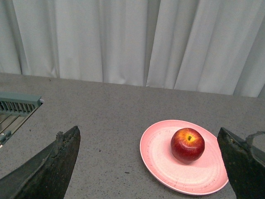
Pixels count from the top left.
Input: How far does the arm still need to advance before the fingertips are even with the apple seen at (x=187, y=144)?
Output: 0.203 metres.
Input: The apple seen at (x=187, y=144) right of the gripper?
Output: Yes.
